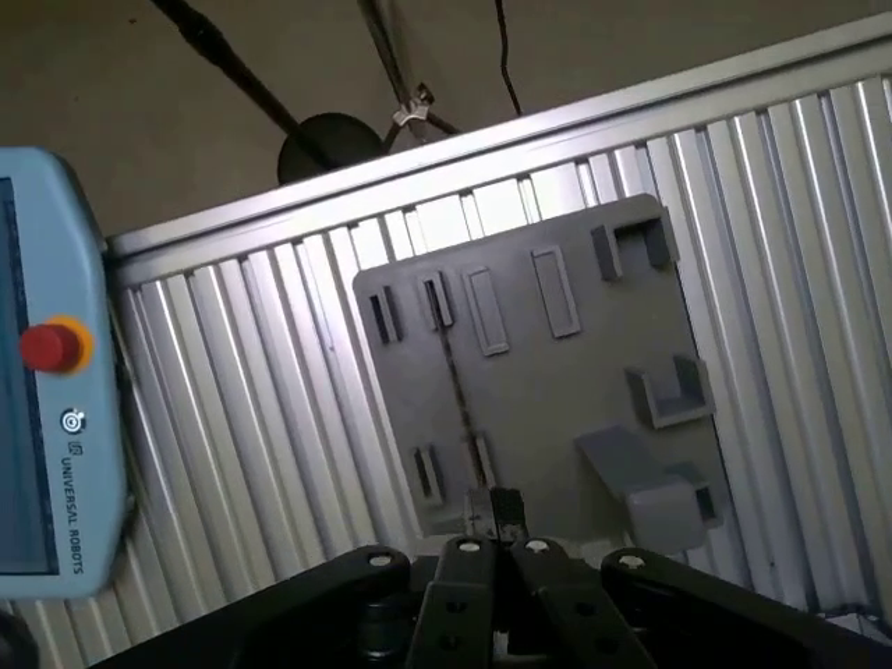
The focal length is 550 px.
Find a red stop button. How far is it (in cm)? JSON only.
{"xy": [50, 347], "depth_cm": 32.7}
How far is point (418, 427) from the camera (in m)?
0.372
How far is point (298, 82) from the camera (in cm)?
111.5
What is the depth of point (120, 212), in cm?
115.1
